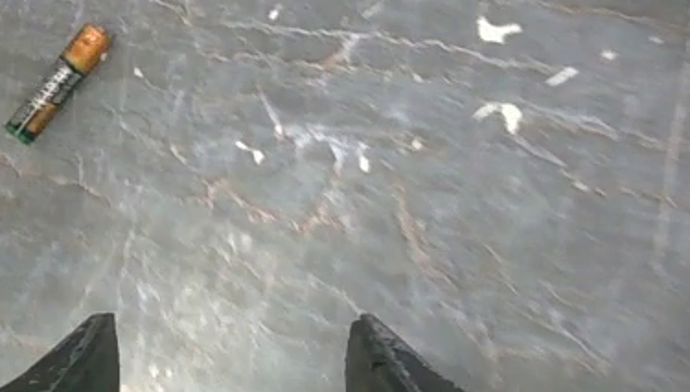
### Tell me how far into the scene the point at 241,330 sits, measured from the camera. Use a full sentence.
The distance between the lens and the point at 241,330 is 230 mm.

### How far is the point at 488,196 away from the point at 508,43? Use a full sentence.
As the crow flies, the point at 488,196 to the point at 508,43 is 44 mm.

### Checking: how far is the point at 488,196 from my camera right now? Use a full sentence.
The camera sees the point at 488,196 at a depth of 228 mm.

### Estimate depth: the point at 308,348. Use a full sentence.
From the viewpoint of this photo, the point at 308,348 is 227 mm away.

